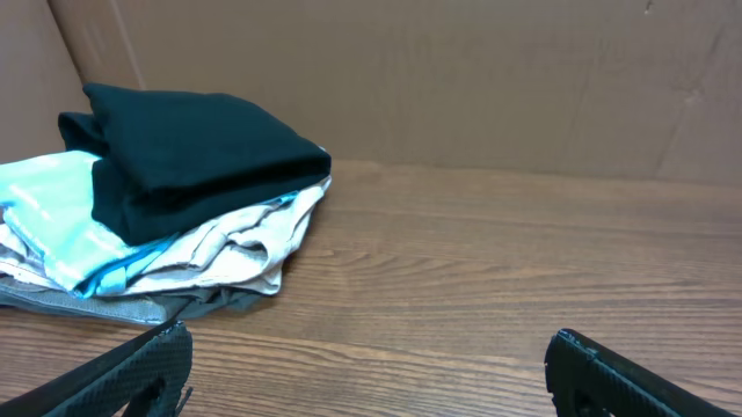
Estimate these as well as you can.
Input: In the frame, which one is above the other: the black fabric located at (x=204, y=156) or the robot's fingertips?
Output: The black fabric located at (x=204, y=156)
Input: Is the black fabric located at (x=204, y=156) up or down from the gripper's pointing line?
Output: Down
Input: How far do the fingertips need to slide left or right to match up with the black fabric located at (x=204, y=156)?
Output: Left 5.9 inches
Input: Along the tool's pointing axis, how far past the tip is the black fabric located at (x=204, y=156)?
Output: 9.8 inches
